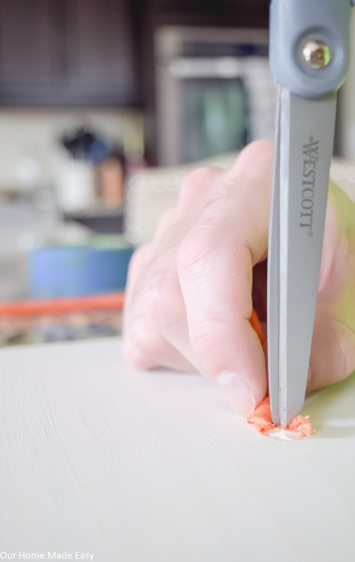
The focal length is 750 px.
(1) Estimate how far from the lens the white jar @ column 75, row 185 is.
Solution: 2342 mm
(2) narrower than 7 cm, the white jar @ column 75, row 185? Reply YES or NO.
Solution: NO
